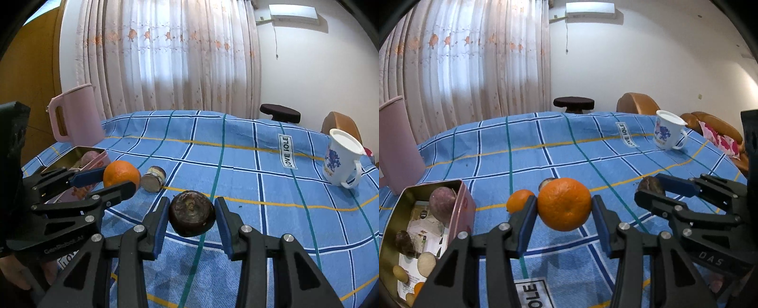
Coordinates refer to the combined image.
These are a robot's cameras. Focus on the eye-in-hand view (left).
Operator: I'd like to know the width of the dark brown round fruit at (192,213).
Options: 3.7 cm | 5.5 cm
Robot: 3.7 cm
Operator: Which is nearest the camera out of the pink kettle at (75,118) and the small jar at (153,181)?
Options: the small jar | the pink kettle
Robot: the small jar
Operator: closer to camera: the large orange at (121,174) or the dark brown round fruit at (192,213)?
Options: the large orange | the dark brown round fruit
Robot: the dark brown round fruit
